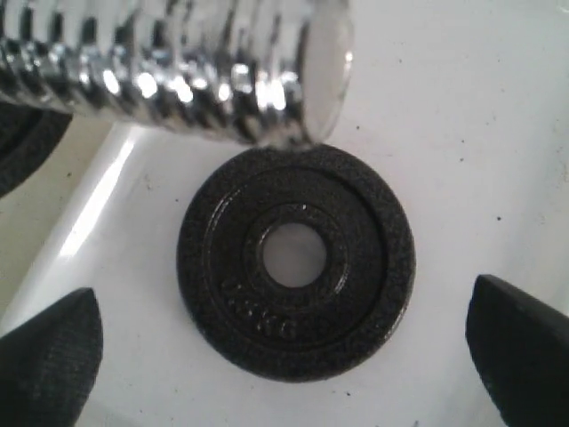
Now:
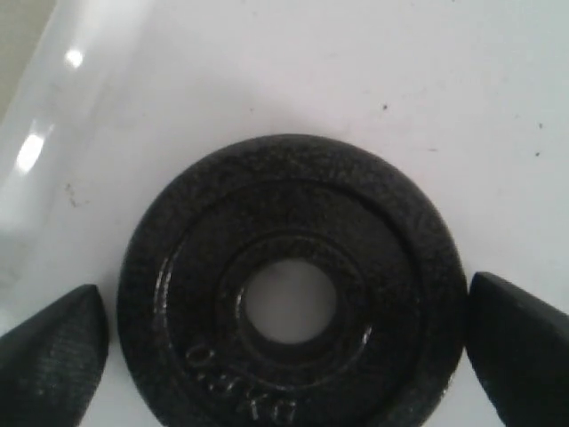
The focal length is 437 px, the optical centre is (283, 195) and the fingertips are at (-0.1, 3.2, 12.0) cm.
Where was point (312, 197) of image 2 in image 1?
[310, 179]
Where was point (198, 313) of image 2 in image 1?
[231, 256]
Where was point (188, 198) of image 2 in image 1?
[228, 178]
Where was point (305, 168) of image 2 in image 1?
[304, 159]
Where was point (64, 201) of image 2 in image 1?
[143, 186]
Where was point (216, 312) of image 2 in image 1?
[243, 255]
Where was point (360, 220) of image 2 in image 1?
[341, 195]
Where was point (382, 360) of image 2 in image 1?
[356, 295]
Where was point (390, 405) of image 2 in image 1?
[362, 324]
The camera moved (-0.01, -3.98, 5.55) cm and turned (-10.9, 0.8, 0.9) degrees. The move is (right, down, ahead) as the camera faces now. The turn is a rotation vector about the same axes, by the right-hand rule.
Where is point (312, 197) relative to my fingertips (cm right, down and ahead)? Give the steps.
Match in image 1: (310, 179)
Lens distortion: small
Corrected for the turn = (310, 179) rotated by (10.9, -0.8, -0.9) degrees = (304, 94)
Parallax in y = 94 - 197 = -103 px
Pixels from centre = 94 - 195 = -101 px
Depth = (focal length * move down - pixels from centre * move ahead) / parallax = (437 * (-3.98) - (-101) * 5.55) / (-103) = (-1739.26 - (-560.55)) / (-103) = -1178.71 / (-103) = 11.4 cm
Right of the camera = (x - centre x) * depth / focal length = (312 - 283) * 11.4 / 437 = 0.8 cm
Down from the camera = (y - centre y) * depth / focal length = (197 - 195) * 11.4 / 437 = 0.1 cm
Offset = (right, down, depth) - fingertips = (0.8, 0.1, 11.4) - (-0.1, 3.2, 12.0) = (0.9, -3.1, -0.6) cm
Between the fingers? no
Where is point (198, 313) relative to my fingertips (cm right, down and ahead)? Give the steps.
Match in image 1: (231, 256)
Lens distortion: small
Corrected for the turn = (231, 256) rotated by (10.9, -0.8, -0.9) degrees = (226, 173)
Parallax in y = 173 - 313 = -140 px
Pixels from centre = 173 - 195 = -22 px
Depth = (focal length * move down - pixels from centre * move ahead) / parallax = (437 * (-3.98) - (-22) * 5.55) / (-140) = (-1739.26 - (-122.1)) / (-140) = -1617.16 / (-140) = 11.6 cm
Right of the camera = (x - centre x) * depth / focal length = (198 - 283) * 11.6 / 437 = -2.3 cm
Down from the camera = (y - centre y) * depth / focal length = (313 - 195) * 11.6 / 437 = 3.1 cm
Offset = (right, down, depth) - fingertips = (-2.3, 3.1, 11.6) - (-0.1, 3.2, 12.0) = (-2.2, -0.1, -0.4) cm
Between the fingers? maybe
